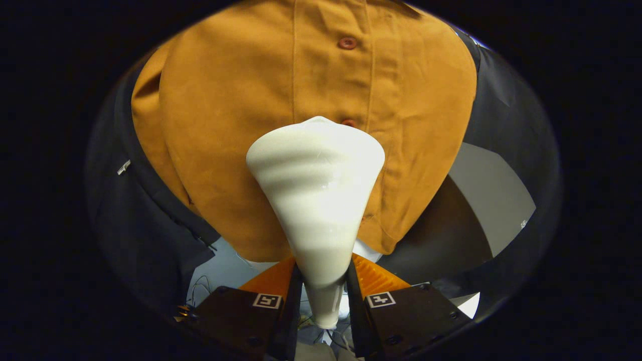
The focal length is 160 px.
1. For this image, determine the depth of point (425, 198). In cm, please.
22.2 centimetres
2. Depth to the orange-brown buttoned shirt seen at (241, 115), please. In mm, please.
115 millimetres
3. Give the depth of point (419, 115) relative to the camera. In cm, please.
14.0 centimetres
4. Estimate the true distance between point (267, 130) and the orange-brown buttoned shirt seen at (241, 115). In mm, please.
30 millimetres
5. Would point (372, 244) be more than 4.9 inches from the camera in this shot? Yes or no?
yes
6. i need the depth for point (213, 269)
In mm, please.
820 millimetres
